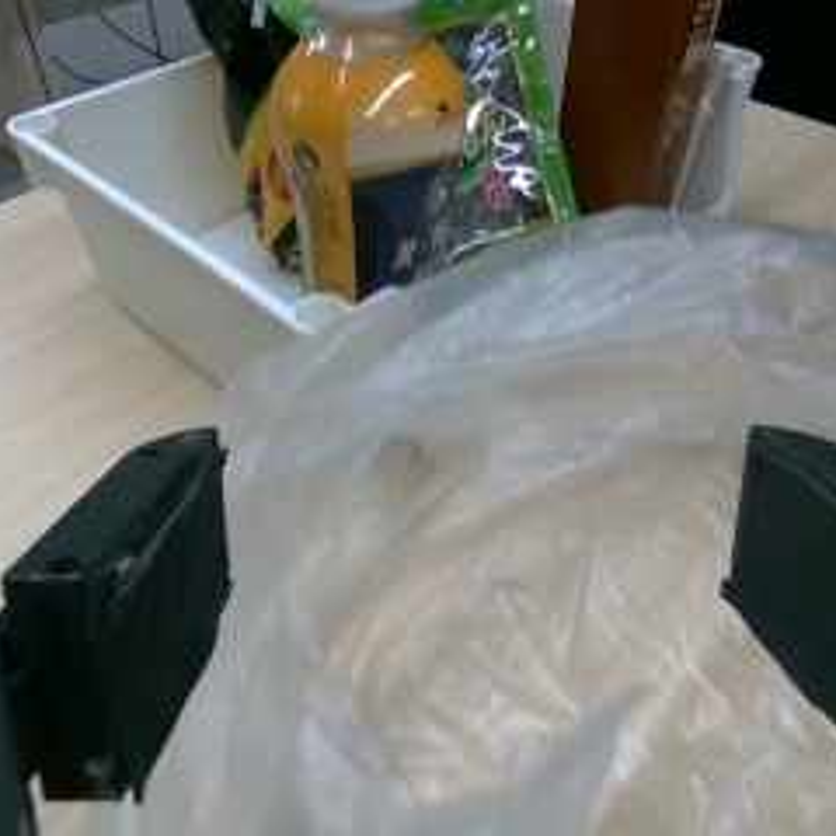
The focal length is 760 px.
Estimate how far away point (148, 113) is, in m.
0.34
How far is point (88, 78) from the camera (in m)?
1.94
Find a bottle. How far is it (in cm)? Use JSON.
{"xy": [367, 99], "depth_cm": 20.8}
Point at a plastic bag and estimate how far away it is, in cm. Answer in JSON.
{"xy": [489, 670], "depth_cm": 22.9}
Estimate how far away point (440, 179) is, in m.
0.23
